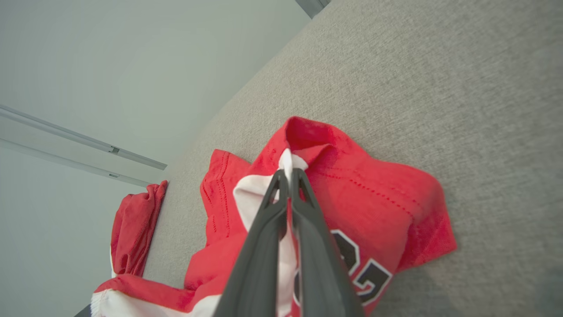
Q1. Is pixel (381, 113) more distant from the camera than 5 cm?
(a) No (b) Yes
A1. (b) Yes

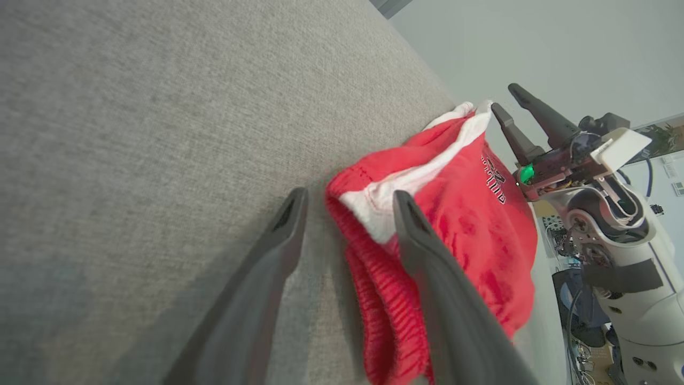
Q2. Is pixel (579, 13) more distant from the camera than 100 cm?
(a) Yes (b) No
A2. (b) No

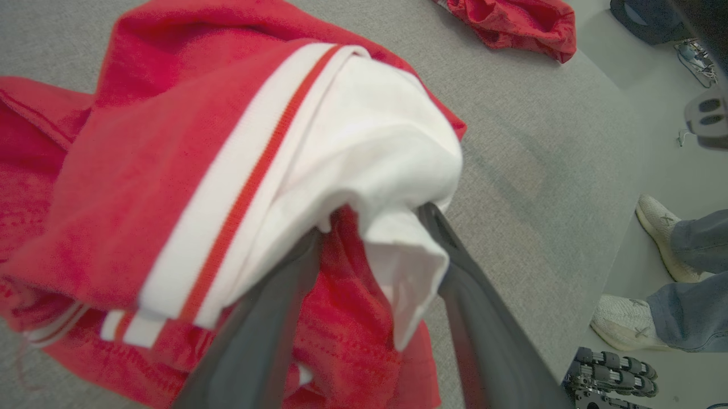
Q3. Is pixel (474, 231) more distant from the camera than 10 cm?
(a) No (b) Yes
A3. (b) Yes

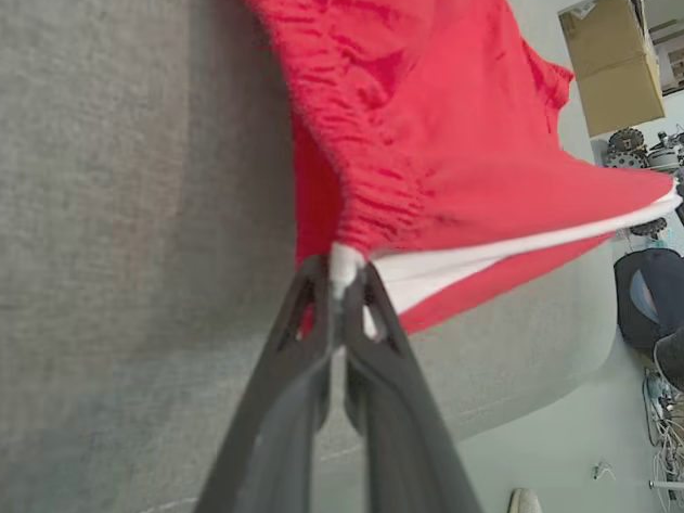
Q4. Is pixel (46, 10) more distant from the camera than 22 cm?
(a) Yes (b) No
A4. (b) No

